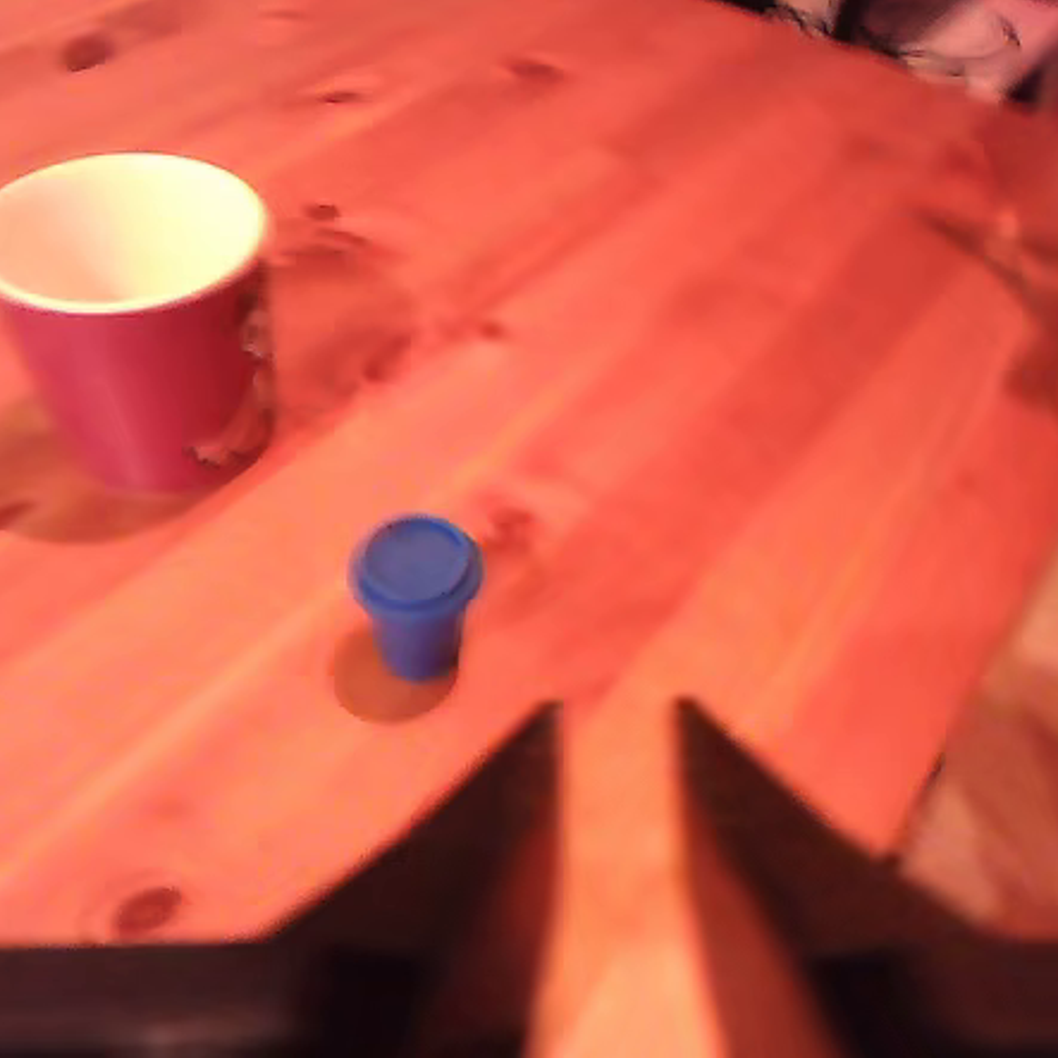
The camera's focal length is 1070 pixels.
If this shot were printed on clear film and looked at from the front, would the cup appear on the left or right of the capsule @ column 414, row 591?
Left.
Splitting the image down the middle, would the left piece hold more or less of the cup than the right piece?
More.
